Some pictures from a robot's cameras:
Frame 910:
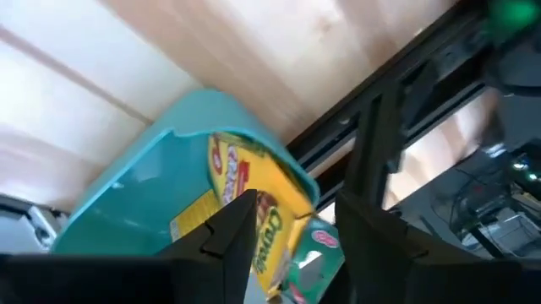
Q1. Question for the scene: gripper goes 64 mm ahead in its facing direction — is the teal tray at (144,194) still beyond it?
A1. Yep.

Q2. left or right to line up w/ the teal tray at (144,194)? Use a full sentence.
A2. The side of the gripper that the teal tray at (144,194) is on is the left.

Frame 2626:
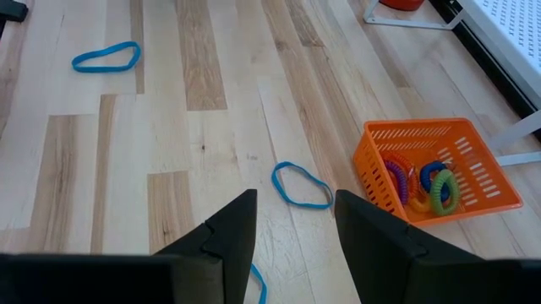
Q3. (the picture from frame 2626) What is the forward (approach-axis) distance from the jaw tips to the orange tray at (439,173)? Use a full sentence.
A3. Moving straight along its axis, the tool tip reaches the level of the orange tray at (439,173) after 183 mm.

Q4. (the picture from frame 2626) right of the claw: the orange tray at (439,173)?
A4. Yep.

